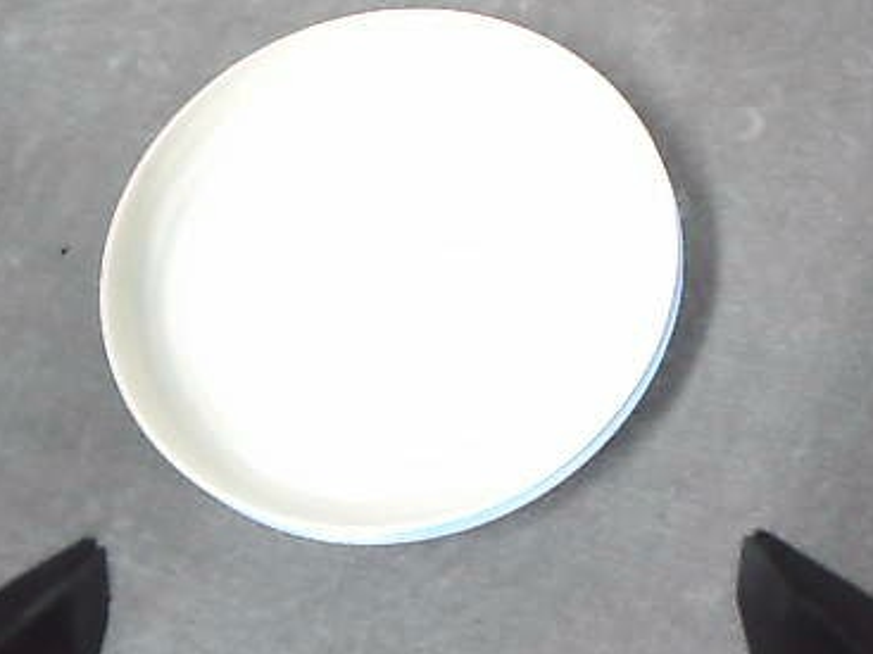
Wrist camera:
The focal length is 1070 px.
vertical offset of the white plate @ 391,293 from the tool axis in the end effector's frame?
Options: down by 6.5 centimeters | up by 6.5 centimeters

down by 6.5 centimeters

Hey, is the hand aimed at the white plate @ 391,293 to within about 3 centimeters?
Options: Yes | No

No

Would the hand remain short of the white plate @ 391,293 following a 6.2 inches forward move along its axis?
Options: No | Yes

Yes

